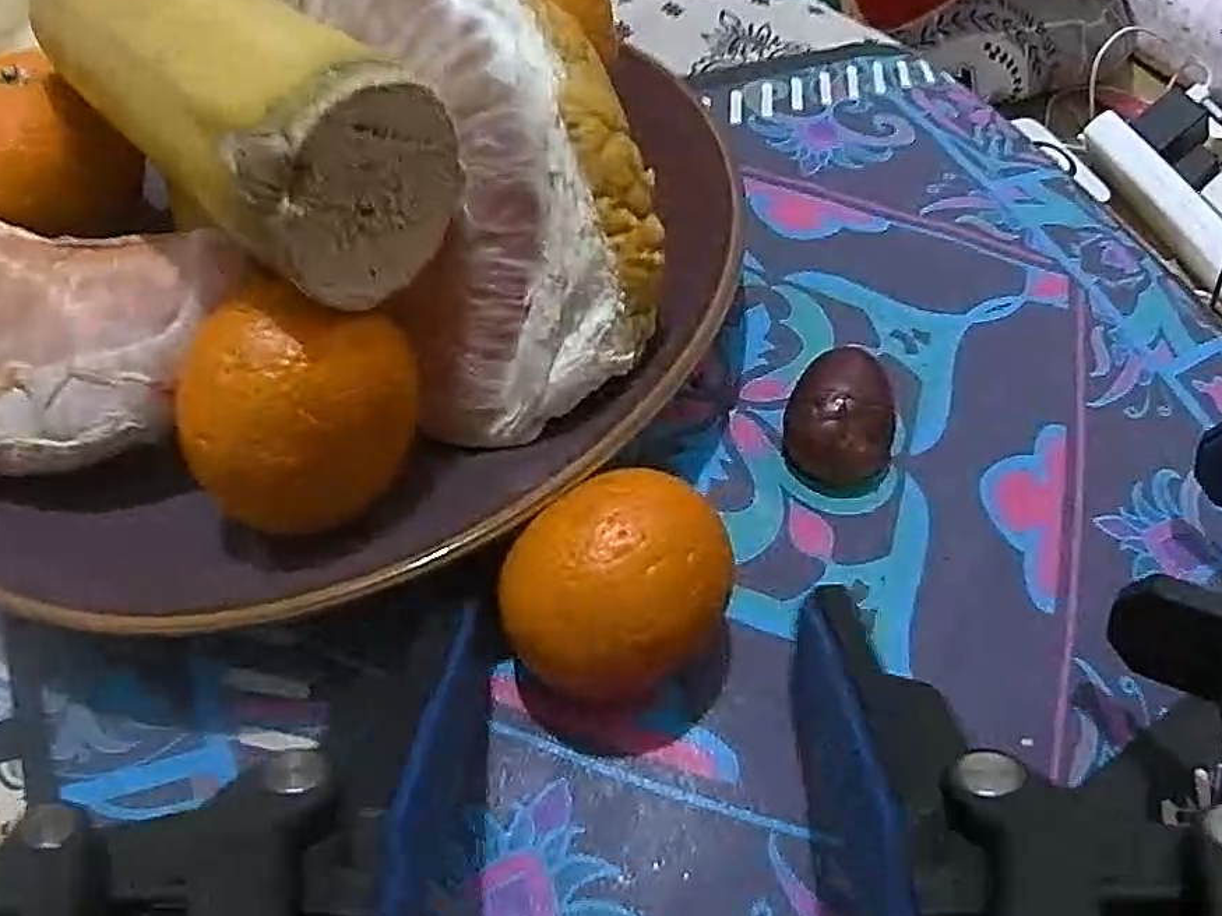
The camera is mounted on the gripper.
| the dark plum @ [838, 423] depth (from camera) | 14.9 centimetres |
| the dark plum @ [838, 423] est. width | 2.1 centimetres |
| distance camera to the brown plate @ [698, 272] | 15.2 centimetres |
| closer to viewer the patterned cloth @ [993, 469] vs the loose orange @ [616, 582] | The loose orange |
